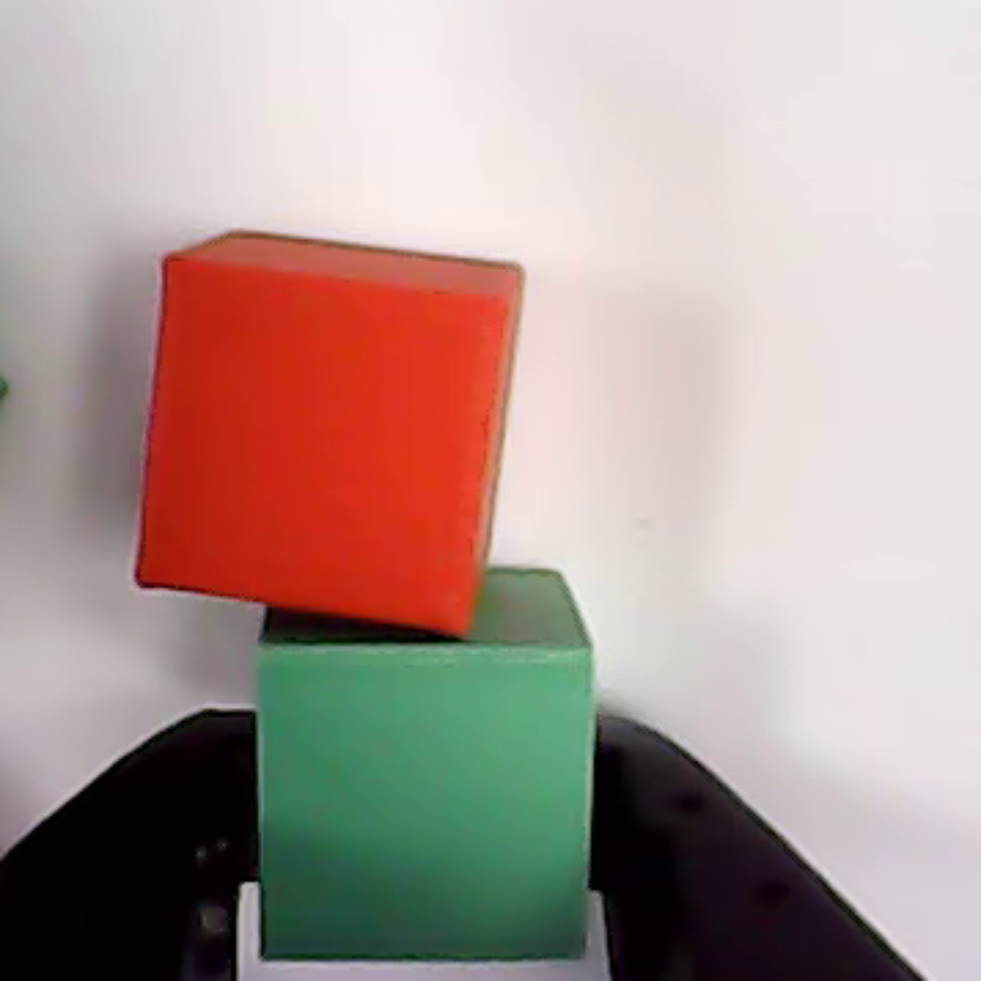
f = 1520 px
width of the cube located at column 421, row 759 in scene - 1.9 cm
